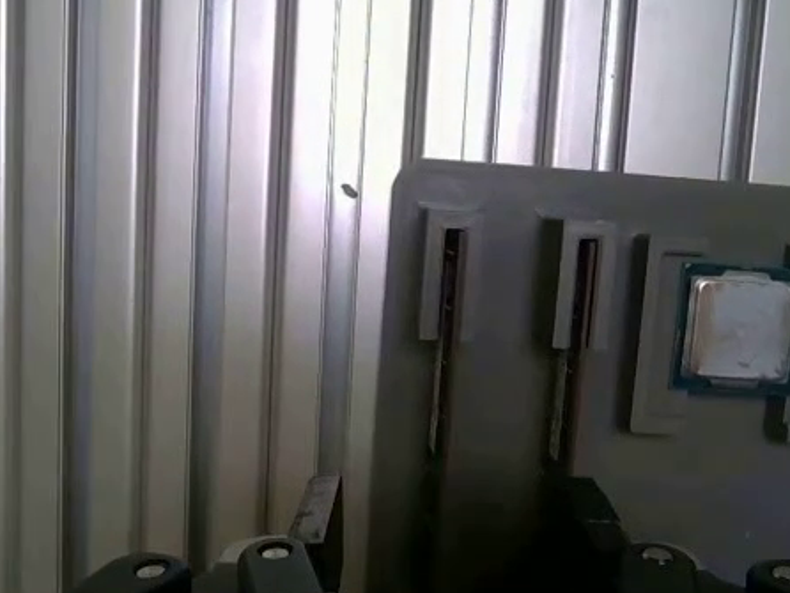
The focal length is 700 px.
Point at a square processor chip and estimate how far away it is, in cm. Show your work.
Position in the image: (737, 328)
Edge pixels: (732, 391), (745, 268)
Apparent size = √((745 − 732)² + (391 − 268)²) = 124 px
Real size ≈ 3.6 cm
Depth = focal length × real size ÷ apparent size = 700 × 3.6 ÷ 124 = 20.3 cm
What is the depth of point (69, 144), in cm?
20.7
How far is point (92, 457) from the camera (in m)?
0.21
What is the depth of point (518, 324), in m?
0.21
